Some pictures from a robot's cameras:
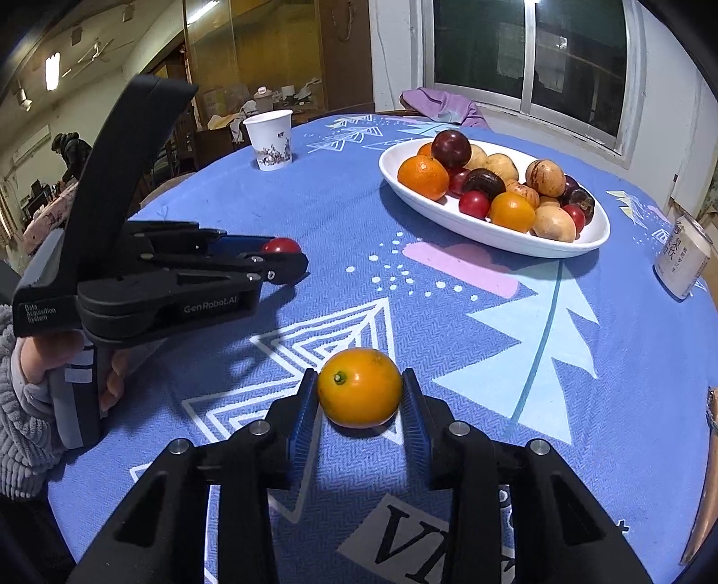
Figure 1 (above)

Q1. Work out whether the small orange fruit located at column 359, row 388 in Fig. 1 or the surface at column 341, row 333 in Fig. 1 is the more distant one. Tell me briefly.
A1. The farther one is the surface at column 341, row 333 in Fig. 1.

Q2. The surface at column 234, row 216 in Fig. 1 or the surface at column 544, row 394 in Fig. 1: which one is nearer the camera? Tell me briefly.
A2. The surface at column 544, row 394 in Fig. 1 is nearer.

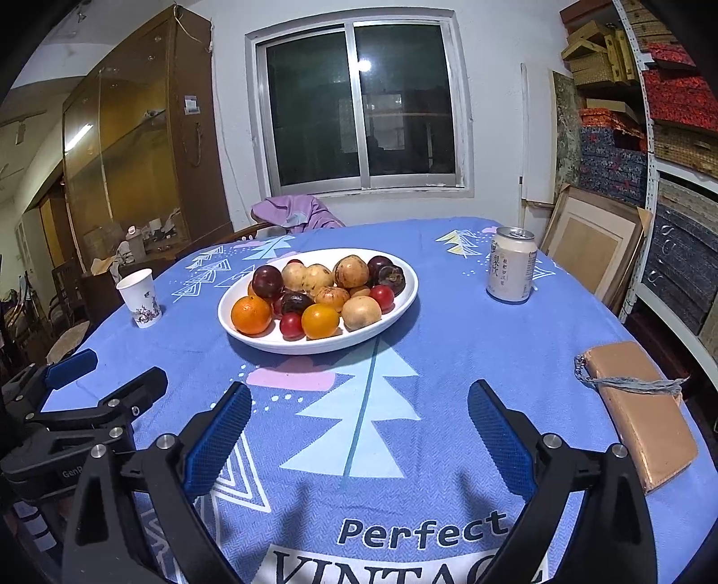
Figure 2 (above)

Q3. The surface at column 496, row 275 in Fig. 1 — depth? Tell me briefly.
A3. 0.187m or so.

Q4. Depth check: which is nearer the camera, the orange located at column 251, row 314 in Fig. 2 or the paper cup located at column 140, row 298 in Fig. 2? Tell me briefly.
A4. The orange is closest.

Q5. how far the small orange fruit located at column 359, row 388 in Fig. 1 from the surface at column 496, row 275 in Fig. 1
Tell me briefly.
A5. It's about 0.142m.

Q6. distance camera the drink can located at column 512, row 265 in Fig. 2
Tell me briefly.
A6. Close to 0.304m.

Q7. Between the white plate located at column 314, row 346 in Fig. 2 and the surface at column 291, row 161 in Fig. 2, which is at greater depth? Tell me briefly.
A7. The surface at column 291, row 161 in Fig. 2 is the farther one.

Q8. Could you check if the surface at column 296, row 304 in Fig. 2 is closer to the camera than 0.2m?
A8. No

